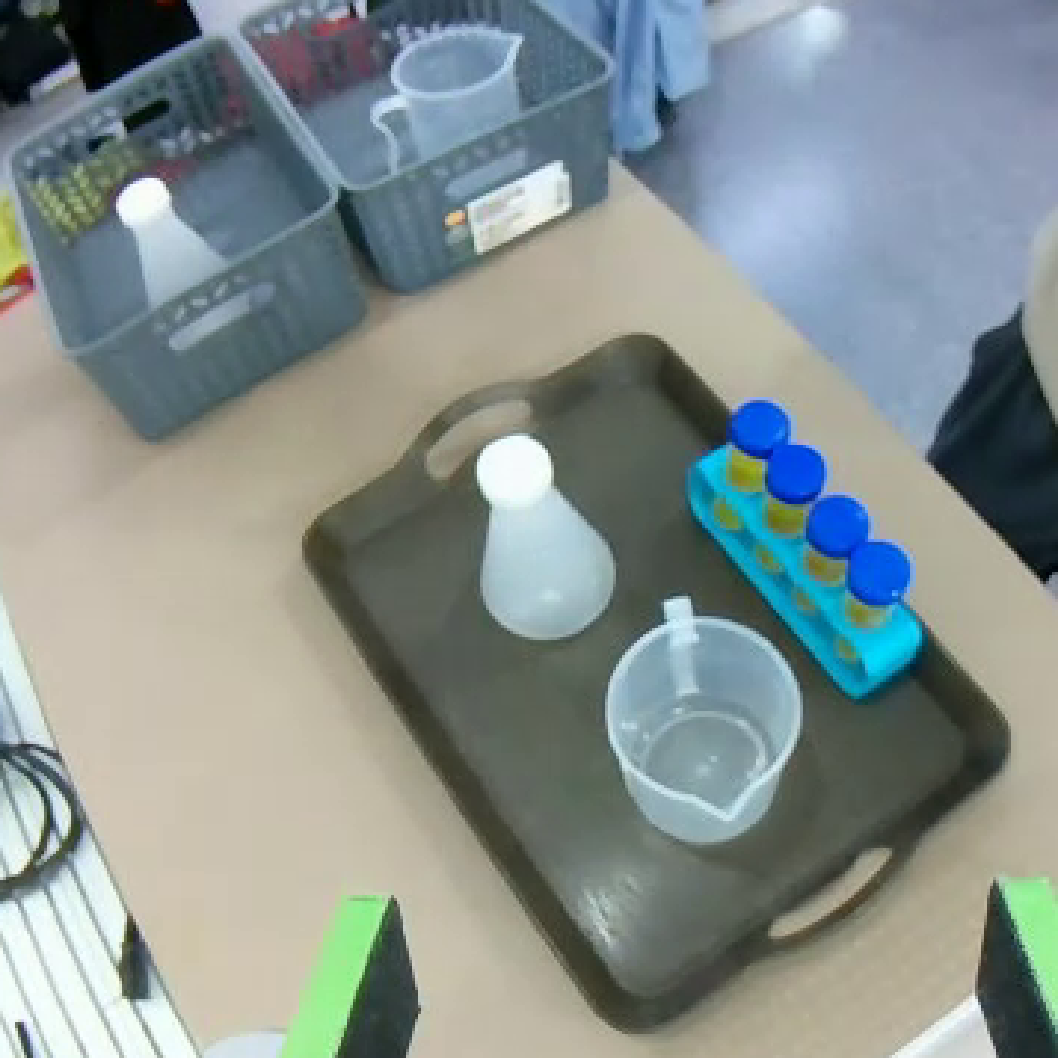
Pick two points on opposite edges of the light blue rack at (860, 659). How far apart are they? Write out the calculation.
Real span ~ 18.0 cm
Opposite edges: (692, 466), (900, 673)
Span in the image = sqrt((900 - 692)**2 + (673 - 466)**2) = 293 px
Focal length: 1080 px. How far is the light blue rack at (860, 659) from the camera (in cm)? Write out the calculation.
Depth = focal length * real span / span in the image = 1080 * 18.0 / 293 = 66.3 cm
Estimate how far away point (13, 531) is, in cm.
72.1
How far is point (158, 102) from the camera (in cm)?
80.3
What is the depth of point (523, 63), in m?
0.851
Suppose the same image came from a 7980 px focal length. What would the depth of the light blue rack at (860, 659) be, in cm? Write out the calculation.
Depth = focal length * real span / span in the image = 7980 * 18.0 / 293 = 490.2 cm
